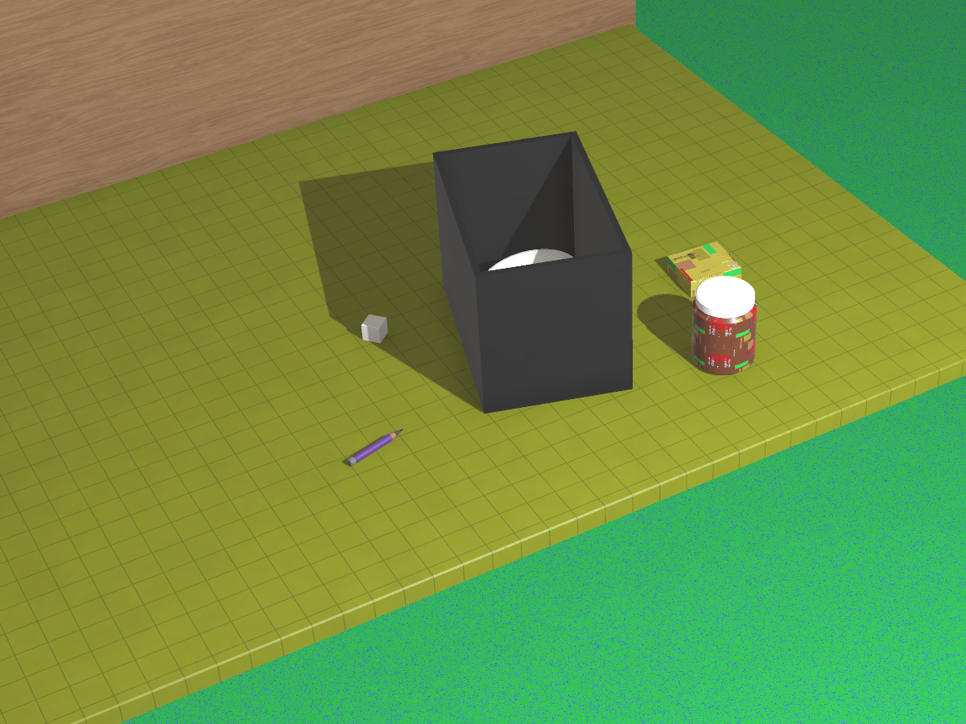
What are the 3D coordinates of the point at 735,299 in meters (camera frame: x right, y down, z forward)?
(0.328, -0.081, 2.507)

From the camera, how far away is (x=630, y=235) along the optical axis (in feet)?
9.28

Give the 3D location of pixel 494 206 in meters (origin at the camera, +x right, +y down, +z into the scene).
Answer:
(0.016, -0.216, 2.683)

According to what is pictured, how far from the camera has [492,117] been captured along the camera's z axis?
310.9cm

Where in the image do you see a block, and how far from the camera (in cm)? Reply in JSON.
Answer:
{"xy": [374, 328], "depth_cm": 264.0}

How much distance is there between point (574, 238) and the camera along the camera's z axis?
2742 mm

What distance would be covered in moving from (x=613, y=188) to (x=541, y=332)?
0.53m

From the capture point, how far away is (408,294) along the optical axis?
2.74 m

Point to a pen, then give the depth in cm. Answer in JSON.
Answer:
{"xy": [372, 448], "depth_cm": 246.5}

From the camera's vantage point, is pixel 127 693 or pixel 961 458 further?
pixel 961 458

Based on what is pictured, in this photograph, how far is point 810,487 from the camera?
138.91 inches

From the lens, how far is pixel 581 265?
2.41m

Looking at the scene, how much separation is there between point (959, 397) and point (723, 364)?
4.297 feet

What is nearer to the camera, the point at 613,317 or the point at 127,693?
the point at 127,693

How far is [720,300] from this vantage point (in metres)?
2.51

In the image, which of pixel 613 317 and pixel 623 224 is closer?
pixel 613 317

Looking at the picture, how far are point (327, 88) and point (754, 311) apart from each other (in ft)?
3.03

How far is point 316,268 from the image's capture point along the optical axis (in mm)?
2803

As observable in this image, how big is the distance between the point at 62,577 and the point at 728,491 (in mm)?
1541
